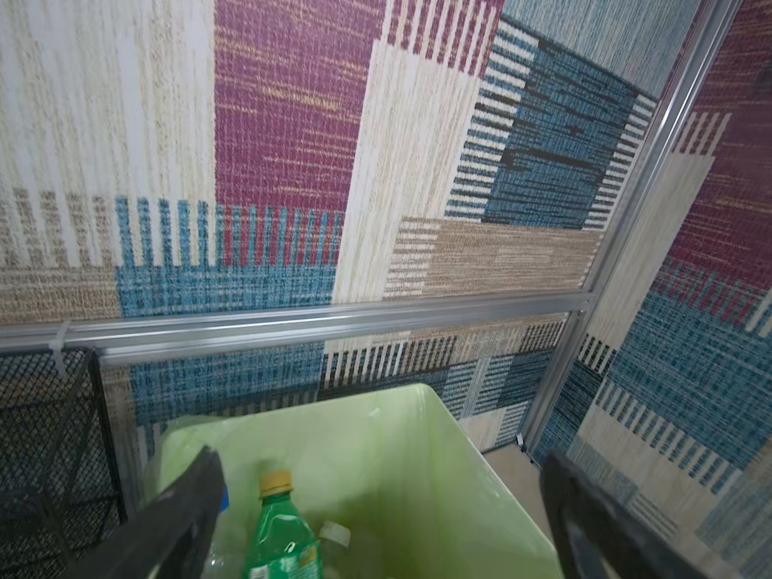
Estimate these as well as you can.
[request] Along the direction of approach, how far does the bin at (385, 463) lie ahead of the tips? (Unit: m)
[reply] 0.214 m.
[request] How far should the hand move laterally to line up with the bin? (Unit: m)
[reply] 0.009 m to the right.
[request] Lateral offset direction of the green plastic bottle relative to the TCP: left or right?
[reply] Left.
[request] Forward distance along the tool axis, fingertips to the green plastic bottle? (Unit: m)
[reply] 0.092 m.
